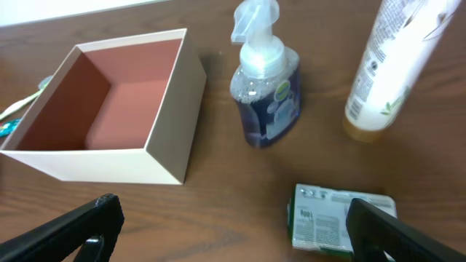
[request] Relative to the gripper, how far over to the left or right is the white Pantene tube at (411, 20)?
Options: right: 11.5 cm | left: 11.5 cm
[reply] right: 11.5 cm
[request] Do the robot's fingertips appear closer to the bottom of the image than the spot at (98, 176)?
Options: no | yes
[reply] yes
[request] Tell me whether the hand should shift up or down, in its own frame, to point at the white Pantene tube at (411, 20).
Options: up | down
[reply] up
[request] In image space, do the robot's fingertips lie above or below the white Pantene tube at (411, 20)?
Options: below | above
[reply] below
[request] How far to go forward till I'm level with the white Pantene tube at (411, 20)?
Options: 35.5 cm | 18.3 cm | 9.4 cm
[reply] 9.4 cm
